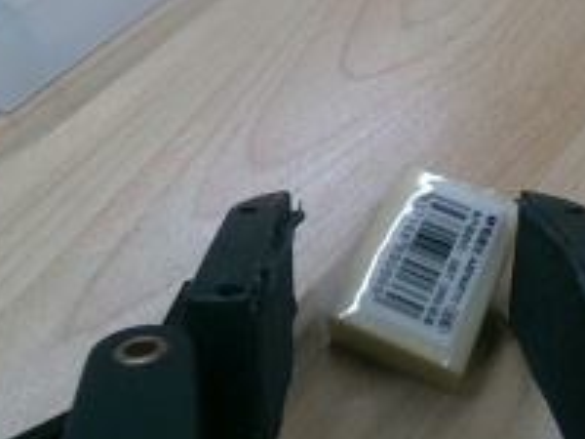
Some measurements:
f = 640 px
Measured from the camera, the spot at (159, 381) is 62 mm away.
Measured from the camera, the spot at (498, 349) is 105 mm away.
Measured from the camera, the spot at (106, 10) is 147 mm away.
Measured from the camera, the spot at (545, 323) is 81 mm away.
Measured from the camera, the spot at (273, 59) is 141 mm away.
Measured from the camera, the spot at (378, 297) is 104 mm away.
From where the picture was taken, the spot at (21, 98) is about 139 mm away.
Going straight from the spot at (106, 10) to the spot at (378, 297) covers 93 mm.
